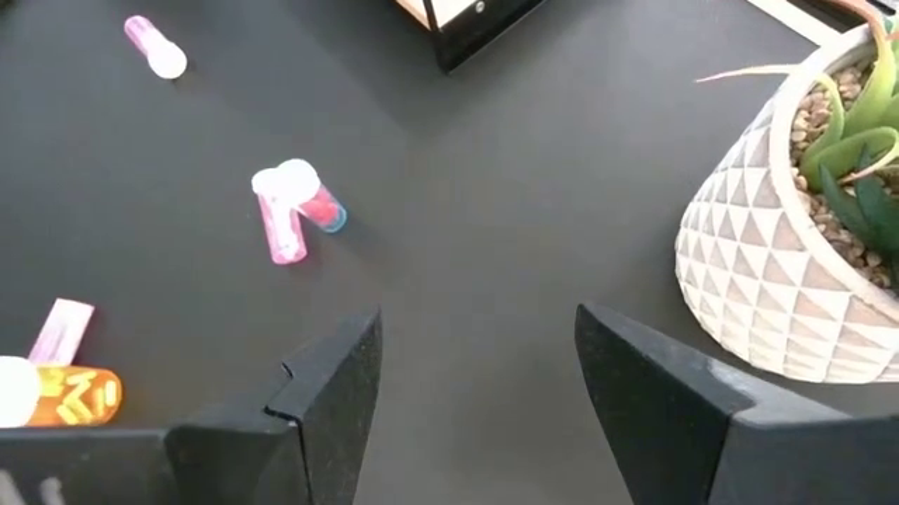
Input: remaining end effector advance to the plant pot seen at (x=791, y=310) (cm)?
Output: The remaining forward travel before the fingers are even with the plant pot is 6.0 cm.
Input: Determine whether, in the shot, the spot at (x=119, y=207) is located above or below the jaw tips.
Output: The spot at (x=119, y=207) appears above the jaw tips in the shot.
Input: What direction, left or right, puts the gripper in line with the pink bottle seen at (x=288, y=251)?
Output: Relative to the end effector, the pink bottle seen at (x=288, y=251) falls on the left.
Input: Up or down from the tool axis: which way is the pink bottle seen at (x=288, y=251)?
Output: In the gripper's own frame, pointing straight at the pink bottle seen at (x=288, y=251) requires the gripper to move down.
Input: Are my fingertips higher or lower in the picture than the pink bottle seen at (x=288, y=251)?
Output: In the picture, the fingertips appear lower than the pink bottle seen at (x=288, y=251).
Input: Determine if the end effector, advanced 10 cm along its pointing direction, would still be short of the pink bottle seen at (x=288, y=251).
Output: Yes
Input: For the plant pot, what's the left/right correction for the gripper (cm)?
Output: The sideways correction needed to align the end effector with the plant pot is 12.2 cm to the right.
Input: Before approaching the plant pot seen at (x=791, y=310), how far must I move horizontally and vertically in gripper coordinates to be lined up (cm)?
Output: To line the gripper up with the plant pot seen at (x=791, y=310) in its own frame, it should move 12.2 cm to the right and 2.7 cm down.
